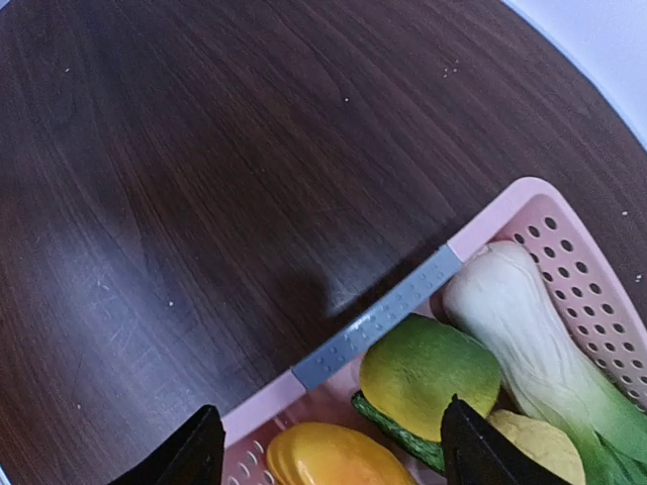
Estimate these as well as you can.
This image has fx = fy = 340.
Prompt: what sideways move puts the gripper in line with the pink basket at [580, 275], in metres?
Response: 0.131 metres to the right.

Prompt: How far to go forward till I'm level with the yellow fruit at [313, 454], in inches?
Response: About 1.2 inches.

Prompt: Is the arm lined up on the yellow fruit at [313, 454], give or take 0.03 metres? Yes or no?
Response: No.

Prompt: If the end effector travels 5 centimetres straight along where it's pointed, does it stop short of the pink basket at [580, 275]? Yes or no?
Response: Yes.

